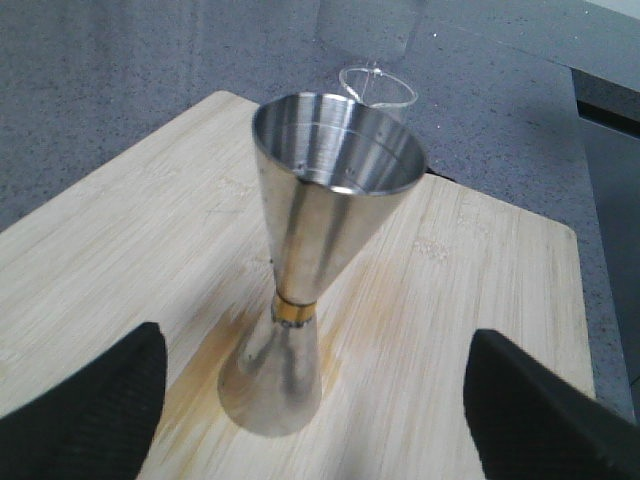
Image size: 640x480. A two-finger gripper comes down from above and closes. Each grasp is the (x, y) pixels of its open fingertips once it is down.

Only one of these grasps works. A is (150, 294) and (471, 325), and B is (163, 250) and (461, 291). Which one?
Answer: B

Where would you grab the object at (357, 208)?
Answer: [[199, 190], [426, 260]]

